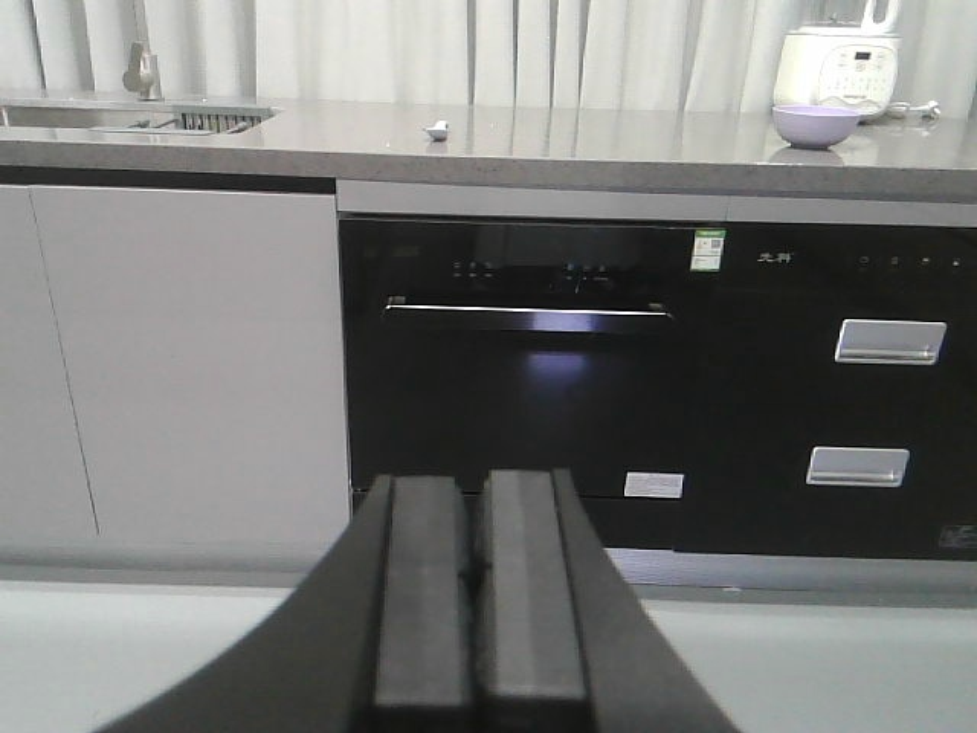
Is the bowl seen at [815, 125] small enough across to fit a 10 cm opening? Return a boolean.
true
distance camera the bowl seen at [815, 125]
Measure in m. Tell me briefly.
The camera is separated from the bowl seen at [815, 125] by 1.169 m.
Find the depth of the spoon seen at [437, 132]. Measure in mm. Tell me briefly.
Measured from the camera, the spoon seen at [437, 132] is 1205 mm away.
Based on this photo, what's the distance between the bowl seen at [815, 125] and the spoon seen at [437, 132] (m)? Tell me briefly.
The bowl seen at [815, 125] and the spoon seen at [437, 132] are 0.586 m apart.
